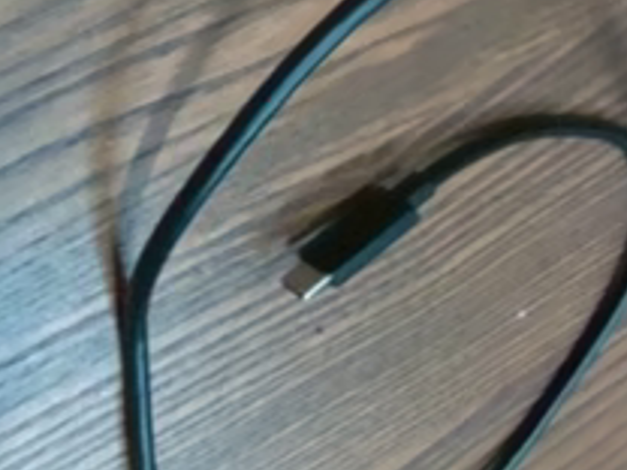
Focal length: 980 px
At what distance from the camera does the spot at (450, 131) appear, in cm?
about 22 cm
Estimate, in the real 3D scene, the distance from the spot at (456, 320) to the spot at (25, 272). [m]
about 0.11 m
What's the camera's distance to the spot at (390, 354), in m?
about 0.24 m
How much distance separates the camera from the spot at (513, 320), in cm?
about 26 cm
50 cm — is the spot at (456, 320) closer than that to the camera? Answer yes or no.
yes
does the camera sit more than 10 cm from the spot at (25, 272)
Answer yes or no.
yes
